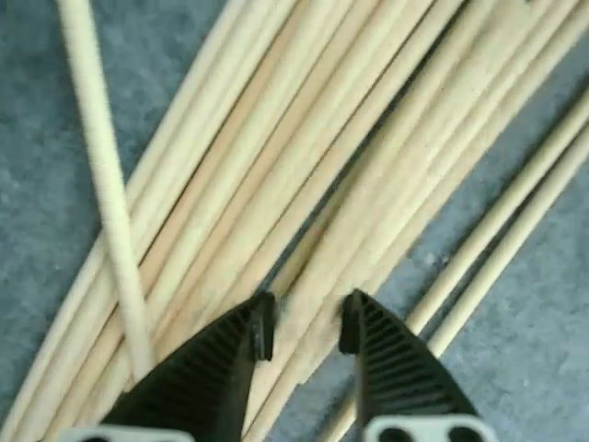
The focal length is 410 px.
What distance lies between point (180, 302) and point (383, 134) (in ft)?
0.274

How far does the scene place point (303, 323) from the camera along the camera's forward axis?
0.462ft

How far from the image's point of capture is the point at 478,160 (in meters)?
0.133

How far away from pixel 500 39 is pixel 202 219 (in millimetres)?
101

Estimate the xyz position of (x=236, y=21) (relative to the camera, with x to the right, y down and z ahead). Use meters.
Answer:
(-0.018, -0.053, 0.111)

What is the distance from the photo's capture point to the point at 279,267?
139 mm

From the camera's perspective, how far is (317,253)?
0.439 ft

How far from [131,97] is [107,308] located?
6.5 centimetres

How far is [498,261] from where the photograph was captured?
14.3 centimetres

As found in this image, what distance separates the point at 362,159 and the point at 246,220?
4.1 cm

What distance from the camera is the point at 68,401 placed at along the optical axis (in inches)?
5.51

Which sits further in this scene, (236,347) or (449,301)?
(449,301)

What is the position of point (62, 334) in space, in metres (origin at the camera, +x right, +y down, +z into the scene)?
(-0.076, 0.036, 0.133)

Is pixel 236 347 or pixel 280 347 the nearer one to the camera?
pixel 236 347

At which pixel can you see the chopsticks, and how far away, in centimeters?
(367, 175), 12.8 centimeters

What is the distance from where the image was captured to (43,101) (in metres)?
0.115

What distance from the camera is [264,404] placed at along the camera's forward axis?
0.150 metres
